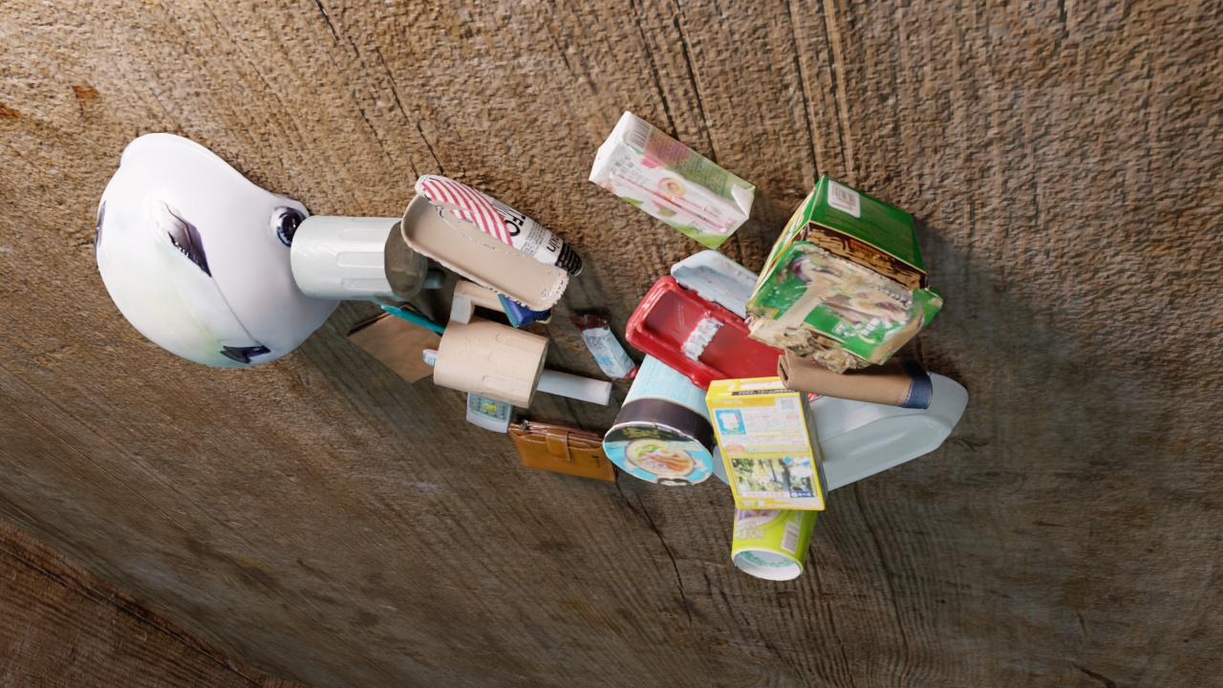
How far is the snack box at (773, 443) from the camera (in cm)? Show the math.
Edges: (750, 378), (784, 509)
True size parallel to the image plane ≈ 12.6 cm
Size in pixels = √((784 − 750)² + (509 − 378)²) = 135 px
Focal length ≈ 880 px
Distance from the camera = focal length × true size ÷ size in pixels = 880 × 12.6 ÷ 135 = 82.1 cm
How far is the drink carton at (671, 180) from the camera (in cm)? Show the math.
Edges: (604, 142), (744, 222)
True size parallel to the image plane ≈ 12.7 cm
Size in pixels = √((744 − 604)² + (222 − 142)²) = 161 px
Distance from the camera = focal length × true size ÷ size in pixels = 880 × 12.7 ÷ 161 = 69.4 cm
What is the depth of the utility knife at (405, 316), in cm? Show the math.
Edges: (374, 301), (445, 329)
True size parallel to the image plane ≈ 7.8 cm
Size in pixels = √((445 − 374)² + (329 − 301)²) = 76 px
Distance from the camera = focal length × true size ÷ size in pixels = 880 × 7.8 ÷ 76 = 90.3 cm
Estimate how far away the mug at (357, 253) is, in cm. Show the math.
Edges: (294, 279), (441, 284)
True size parallel to the image plane ≈ 14.6 cm
Size in pixels = √((441 − 294)² + (284 − 279)²) = 147 px
Distance from the camera = focal length × true size ÷ size in pixels = 880 × 14.6 ÷ 147 = 87.4 cm
